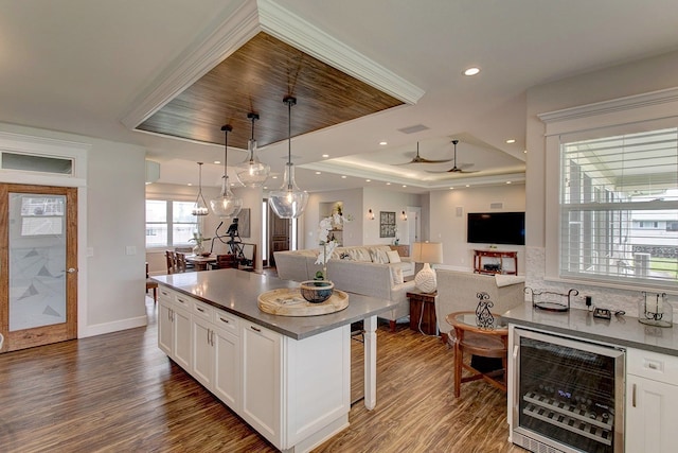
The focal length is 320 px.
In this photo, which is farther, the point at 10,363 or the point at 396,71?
the point at 10,363

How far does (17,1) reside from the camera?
1.75 m

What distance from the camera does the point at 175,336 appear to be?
3258mm

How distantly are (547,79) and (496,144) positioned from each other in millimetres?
2126

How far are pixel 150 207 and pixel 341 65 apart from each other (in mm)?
9411

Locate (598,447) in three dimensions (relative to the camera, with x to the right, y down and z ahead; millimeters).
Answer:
(1609, 1369, 1989)

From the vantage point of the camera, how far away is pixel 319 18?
188 cm

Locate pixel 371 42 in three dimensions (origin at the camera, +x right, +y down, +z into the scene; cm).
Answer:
(22, -122, 214)

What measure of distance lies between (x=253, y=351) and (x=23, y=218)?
13.0ft

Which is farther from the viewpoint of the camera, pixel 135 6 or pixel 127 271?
pixel 127 271

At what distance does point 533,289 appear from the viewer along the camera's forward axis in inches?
107

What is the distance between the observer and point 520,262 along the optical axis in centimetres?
901

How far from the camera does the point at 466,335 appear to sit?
3076 mm

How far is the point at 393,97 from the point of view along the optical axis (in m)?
2.77

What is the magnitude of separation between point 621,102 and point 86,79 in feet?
13.6

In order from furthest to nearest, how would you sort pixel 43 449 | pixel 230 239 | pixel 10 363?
pixel 230 239
pixel 10 363
pixel 43 449

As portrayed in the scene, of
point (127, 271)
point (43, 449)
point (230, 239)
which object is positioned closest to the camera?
point (43, 449)

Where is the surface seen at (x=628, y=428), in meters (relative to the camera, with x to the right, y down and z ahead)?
(1.65, 1.15, 1.83)

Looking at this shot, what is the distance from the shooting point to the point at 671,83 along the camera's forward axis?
7.21ft

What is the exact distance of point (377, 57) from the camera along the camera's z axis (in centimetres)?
233

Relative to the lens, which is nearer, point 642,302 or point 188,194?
point 642,302

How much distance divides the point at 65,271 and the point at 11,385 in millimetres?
1632

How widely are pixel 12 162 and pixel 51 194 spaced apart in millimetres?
511
